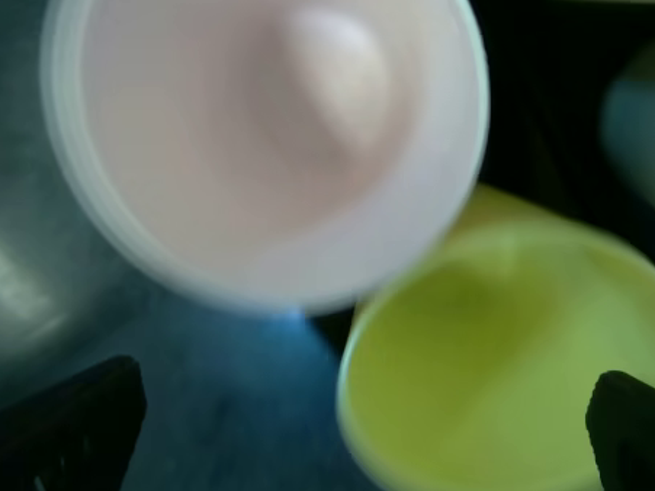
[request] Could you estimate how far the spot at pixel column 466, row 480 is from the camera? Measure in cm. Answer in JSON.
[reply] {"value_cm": 12.4}
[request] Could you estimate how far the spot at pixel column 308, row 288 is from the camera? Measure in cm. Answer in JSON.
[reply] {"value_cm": 10.6}
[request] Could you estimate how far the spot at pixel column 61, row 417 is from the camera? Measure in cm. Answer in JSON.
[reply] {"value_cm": 7.5}
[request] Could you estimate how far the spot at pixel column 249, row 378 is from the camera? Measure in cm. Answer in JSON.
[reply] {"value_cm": 21.1}
